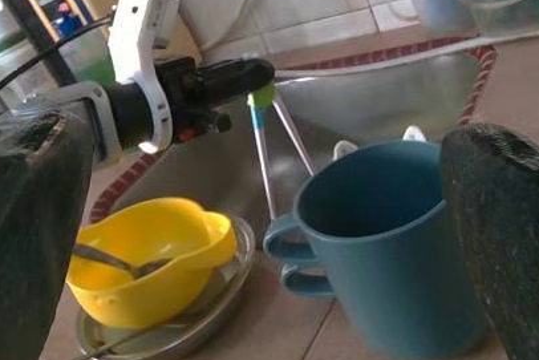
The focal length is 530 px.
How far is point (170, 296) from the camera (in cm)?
35.0
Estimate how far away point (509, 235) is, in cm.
7.7
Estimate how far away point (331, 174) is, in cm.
30.0
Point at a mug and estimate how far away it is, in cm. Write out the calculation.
Position in the image: (410, 311)
Edge pixels: (341, 159), (395, 357)
Size in pixels = √((395 - 341)² + (357 - 159)²) = 205 px
Physical size ≈ 10.4 cm
Depth = focal length · physical size / size in pixels = 530 · 10.4 / 205 = 26.9 cm
